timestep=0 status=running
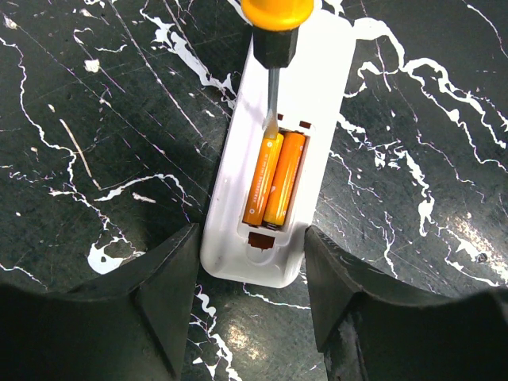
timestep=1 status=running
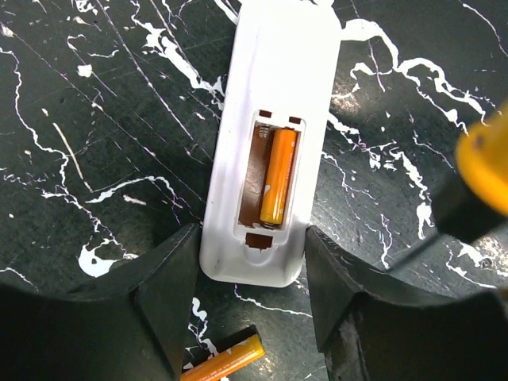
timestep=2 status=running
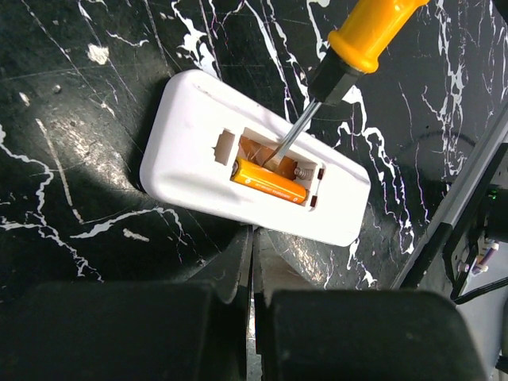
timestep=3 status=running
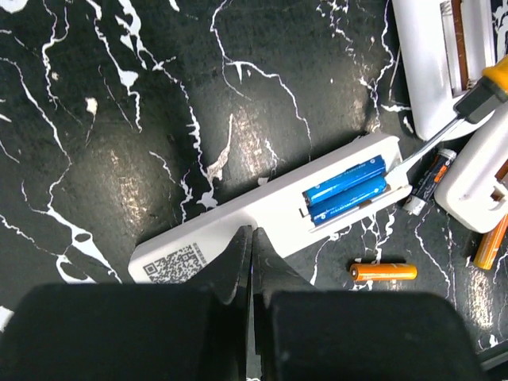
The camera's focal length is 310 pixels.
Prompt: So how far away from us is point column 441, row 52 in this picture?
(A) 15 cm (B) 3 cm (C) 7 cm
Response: (A)

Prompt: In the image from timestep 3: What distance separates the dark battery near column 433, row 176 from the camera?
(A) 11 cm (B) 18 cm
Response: (B)

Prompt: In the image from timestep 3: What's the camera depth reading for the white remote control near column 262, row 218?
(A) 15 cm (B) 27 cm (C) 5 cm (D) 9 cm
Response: (A)

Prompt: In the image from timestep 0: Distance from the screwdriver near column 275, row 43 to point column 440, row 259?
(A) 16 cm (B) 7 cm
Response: (A)

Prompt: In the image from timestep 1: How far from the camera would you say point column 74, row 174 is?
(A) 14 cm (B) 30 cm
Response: (A)

